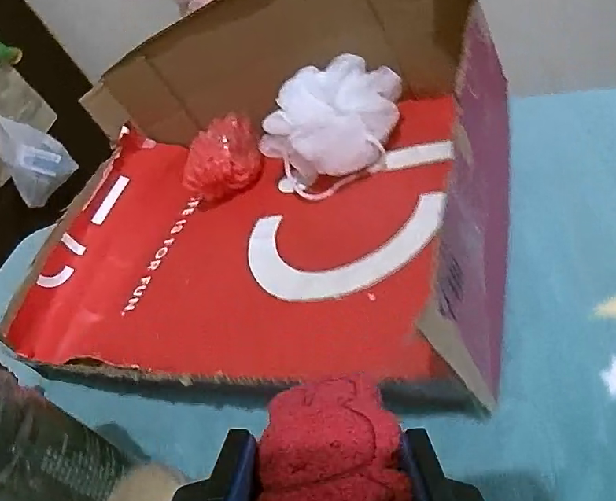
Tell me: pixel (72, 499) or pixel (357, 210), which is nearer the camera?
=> pixel (72, 499)
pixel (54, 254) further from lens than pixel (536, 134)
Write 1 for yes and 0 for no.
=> 1
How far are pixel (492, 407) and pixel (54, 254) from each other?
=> approx. 14.6 inches
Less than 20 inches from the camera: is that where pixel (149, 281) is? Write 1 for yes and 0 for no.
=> 1
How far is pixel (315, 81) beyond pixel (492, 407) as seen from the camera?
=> approx. 5.7 inches
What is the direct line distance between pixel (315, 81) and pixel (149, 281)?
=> approx. 7.7 inches
